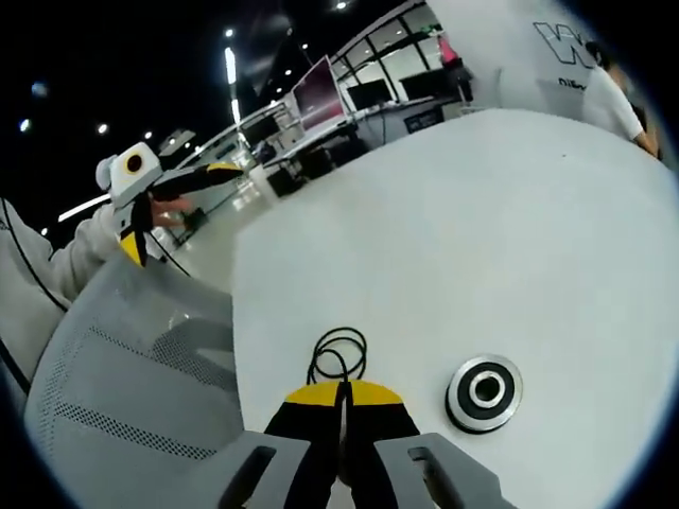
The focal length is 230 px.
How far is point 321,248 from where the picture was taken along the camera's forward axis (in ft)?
0.94

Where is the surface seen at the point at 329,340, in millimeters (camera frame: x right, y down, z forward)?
(-10, 57, 172)

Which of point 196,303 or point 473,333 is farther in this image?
point 196,303

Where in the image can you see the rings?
[337,355]

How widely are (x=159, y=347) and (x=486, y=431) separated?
319 mm

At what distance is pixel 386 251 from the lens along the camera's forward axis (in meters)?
0.23

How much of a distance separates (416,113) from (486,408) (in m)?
2.21

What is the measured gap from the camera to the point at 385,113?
5.402ft

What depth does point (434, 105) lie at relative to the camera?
5.064 ft

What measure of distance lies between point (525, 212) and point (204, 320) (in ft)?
1.35

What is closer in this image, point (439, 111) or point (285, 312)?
point (285, 312)

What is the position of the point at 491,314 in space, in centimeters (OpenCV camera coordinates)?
(10.4, 3.1, 12.9)

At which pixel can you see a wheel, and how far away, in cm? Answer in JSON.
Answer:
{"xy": [485, 391], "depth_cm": 8.5}

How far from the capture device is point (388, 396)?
8.5 cm

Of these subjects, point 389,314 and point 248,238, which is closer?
point 389,314

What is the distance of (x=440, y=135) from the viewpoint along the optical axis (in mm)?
495

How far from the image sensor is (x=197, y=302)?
264 mm

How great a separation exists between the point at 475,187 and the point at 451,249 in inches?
5.23

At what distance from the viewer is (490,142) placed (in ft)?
1.14
